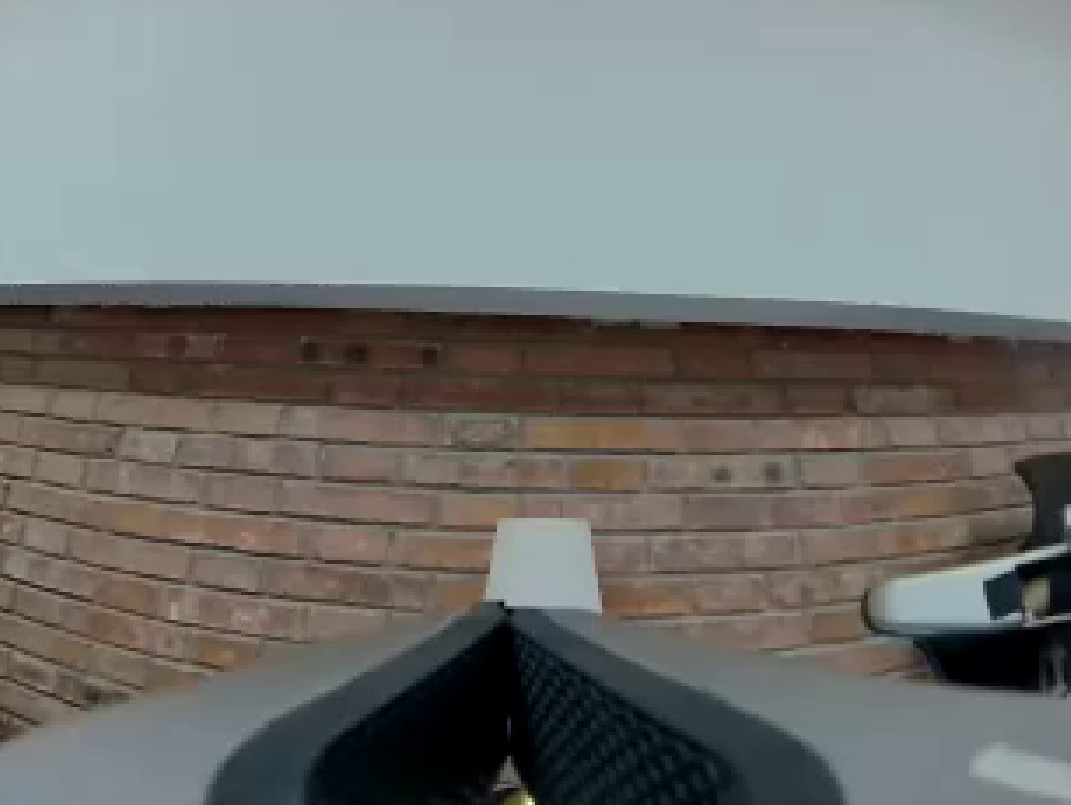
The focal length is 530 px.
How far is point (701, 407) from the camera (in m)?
0.78
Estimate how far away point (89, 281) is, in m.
0.73
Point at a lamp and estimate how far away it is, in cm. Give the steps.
Location: (544, 568)
Edge pixels: (490, 559), (595, 567)
Span in pixels = sqrt((595 - 490)^2 + (567 - 559)^2) = 105 px
Real span ≈ 12.2 cm
Distance = focal length * real span / span in pixels = 530 * 12.2 / 105 = 61.6 cm
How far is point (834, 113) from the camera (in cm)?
79.7
